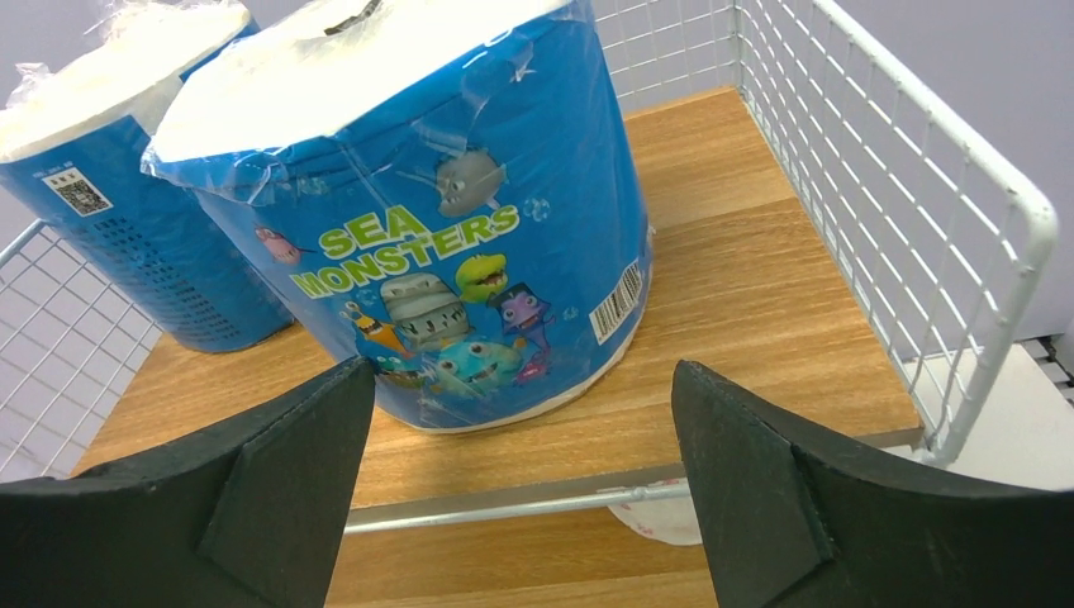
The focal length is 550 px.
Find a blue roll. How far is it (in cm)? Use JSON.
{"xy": [416, 184], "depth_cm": 10.5}
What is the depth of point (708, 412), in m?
0.12
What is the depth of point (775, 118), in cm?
21.4
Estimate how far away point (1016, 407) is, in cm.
50.6
